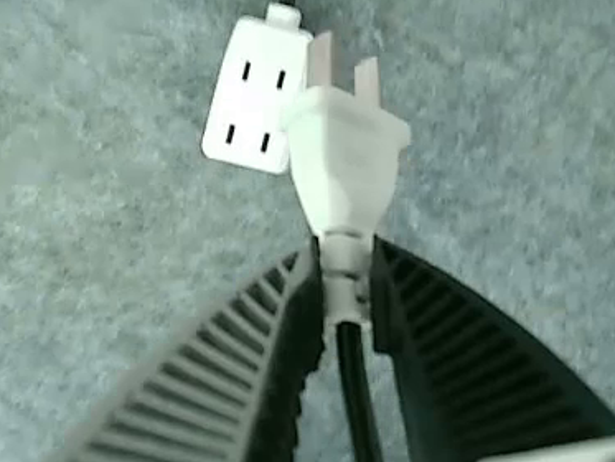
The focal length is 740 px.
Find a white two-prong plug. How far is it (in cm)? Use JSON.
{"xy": [345, 157], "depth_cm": 14.0}
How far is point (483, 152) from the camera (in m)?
0.272
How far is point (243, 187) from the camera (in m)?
0.269
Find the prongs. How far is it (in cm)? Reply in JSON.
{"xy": [368, 83], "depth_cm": 16.4}
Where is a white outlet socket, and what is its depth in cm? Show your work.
Pixel: (256, 89)
Edge pixels: (242, 165), (279, 6)
Size in pixels = √((279 − 242)² + (165 − 6)²) = 163 px
Actual size ≈ 5.8 cm
Distance = focal length × actual size ÷ size in pixels = 740 × 5.8 ÷ 163 = 26.3 cm
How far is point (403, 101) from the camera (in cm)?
27.1
